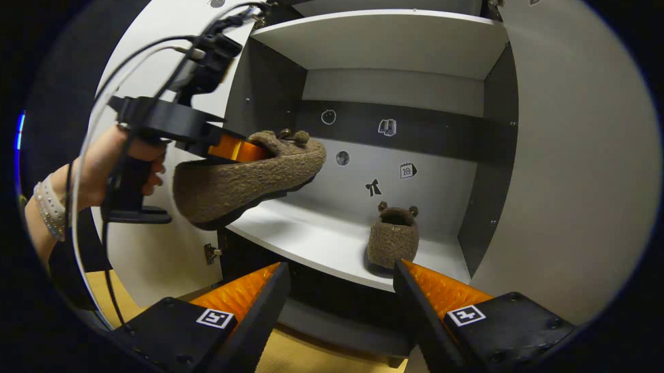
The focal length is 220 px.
true distance pixel (367, 23) to pixel (237, 40) (centimeters): 25.6
camera range to pixel (450, 165) (centimeters): 44.6
range to pixel (272, 117) (centimeters): 49.6
pixel (496, 291) observed depth (centimeters): 14.0
pixel (237, 40) observed depth (centimeters): 30.2
less depth (pixel (195, 260) vs pixel (424, 166)): pixel (195, 260)
